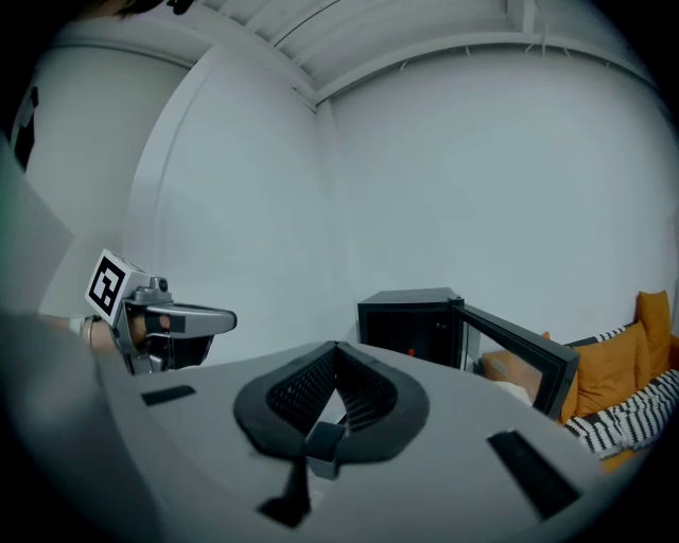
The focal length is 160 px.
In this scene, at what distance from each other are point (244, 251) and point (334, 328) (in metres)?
0.726

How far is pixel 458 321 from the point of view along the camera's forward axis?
412mm

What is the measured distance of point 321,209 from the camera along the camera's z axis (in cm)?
106.6

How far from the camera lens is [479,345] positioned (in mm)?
331

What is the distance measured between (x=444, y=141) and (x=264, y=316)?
4.455 feet

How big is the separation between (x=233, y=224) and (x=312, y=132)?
3.519 feet

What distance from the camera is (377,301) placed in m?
0.645

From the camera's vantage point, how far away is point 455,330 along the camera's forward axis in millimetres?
420

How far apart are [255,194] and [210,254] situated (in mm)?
352

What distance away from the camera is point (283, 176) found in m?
0.816

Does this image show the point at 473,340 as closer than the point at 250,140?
Yes

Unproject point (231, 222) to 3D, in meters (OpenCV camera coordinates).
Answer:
(-0.451, -0.195, 0.576)

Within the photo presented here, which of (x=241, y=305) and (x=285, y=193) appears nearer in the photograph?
(x=241, y=305)

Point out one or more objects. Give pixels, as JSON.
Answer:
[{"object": "fridge", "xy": [414, 323]}]

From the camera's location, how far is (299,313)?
81.8 cm

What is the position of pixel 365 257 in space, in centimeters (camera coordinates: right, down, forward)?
(15.3, -7.4, 98.2)

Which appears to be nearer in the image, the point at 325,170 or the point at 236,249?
the point at 236,249

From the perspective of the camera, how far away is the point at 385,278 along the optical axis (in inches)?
36.41
